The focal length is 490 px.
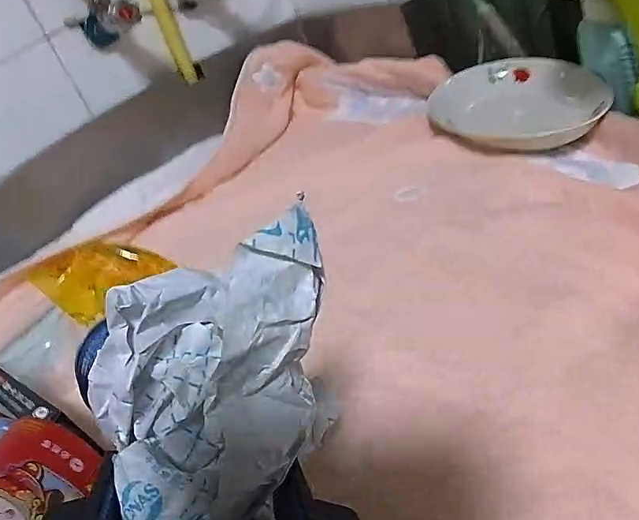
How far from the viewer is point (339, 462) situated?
20.1cm

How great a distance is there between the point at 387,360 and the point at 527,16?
46.8 centimetres

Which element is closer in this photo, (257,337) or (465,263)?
(257,337)

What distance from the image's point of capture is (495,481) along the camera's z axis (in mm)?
174

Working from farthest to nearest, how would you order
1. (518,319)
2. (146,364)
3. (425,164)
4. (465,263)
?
(425,164) > (465,263) > (518,319) > (146,364)

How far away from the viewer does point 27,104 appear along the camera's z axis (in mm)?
411

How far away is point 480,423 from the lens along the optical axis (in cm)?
19.8

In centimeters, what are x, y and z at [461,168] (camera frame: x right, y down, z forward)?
(11.7, -7.5, 37.8)

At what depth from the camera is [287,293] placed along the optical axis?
101 millimetres

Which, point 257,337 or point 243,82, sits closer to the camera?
point 257,337

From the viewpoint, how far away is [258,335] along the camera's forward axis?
3.82 inches

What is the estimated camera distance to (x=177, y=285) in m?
0.098

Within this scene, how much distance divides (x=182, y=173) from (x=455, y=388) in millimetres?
350

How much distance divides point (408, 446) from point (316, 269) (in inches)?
5.05

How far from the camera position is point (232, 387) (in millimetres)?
94

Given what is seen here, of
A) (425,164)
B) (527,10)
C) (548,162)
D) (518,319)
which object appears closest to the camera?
(518,319)

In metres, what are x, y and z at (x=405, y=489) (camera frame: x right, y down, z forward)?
(0.039, 0.091, 0.182)

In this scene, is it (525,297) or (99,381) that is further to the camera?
(525,297)

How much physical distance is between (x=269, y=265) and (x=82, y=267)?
23.0cm

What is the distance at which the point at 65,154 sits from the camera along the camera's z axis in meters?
0.434

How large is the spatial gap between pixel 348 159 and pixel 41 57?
0.324 metres

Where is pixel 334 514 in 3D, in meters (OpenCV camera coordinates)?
(0.005, 0.050, 0.089)

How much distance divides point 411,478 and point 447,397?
4.4 cm
